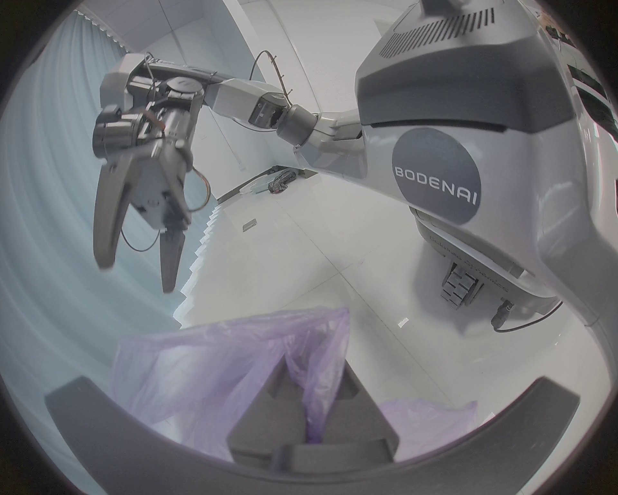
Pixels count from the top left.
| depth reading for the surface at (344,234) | 70 centimetres. |
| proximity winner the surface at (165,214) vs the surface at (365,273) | The surface at (165,214). |
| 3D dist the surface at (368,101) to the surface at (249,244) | 95 centimetres. |
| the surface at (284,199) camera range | 128 centimetres. |
